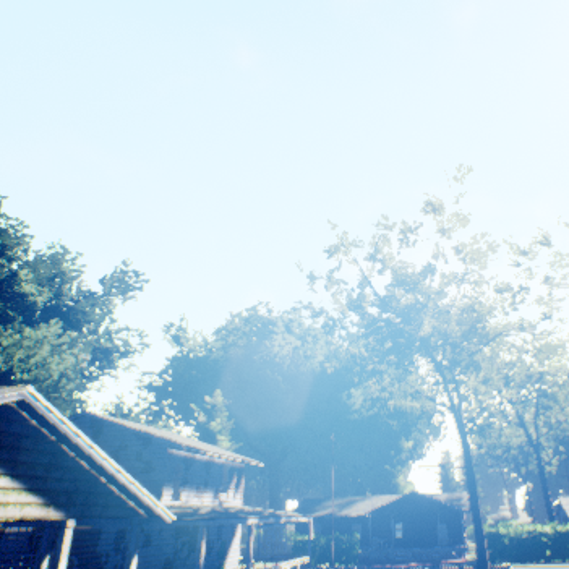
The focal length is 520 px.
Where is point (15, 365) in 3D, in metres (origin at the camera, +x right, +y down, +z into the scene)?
(-17.48, 5.60, 38.69)

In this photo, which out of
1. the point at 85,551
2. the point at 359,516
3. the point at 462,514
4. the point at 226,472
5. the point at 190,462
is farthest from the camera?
the point at 359,516

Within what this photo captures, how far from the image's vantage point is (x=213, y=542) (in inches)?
1287

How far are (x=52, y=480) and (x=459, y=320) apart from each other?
23054mm

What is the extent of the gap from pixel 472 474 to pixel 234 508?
580 inches

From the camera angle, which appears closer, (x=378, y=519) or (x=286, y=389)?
(x=378, y=519)

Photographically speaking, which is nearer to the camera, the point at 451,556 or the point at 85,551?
the point at 85,551

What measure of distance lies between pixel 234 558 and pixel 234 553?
0.29m

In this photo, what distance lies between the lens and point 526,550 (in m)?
43.6

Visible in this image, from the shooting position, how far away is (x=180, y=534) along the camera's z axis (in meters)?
29.6

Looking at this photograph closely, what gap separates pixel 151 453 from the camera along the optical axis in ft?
97.3

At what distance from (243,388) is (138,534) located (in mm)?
68586

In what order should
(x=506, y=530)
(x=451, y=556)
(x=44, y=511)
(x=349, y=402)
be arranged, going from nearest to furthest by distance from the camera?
(x=44, y=511) → (x=506, y=530) → (x=451, y=556) → (x=349, y=402)

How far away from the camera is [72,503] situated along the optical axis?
12.0 metres

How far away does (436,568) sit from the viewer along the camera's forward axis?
106ft

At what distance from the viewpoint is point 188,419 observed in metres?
79.8

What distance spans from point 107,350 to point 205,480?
19365 mm

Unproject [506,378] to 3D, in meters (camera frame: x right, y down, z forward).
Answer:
(25.10, 10.74, 54.50)

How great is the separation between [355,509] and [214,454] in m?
37.1

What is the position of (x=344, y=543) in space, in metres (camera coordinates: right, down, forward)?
(6.20, 25.28, 49.71)

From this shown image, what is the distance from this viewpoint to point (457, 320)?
2900cm

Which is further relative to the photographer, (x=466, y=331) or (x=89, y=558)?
(x=466, y=331)

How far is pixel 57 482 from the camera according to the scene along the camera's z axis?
11727 millimetres
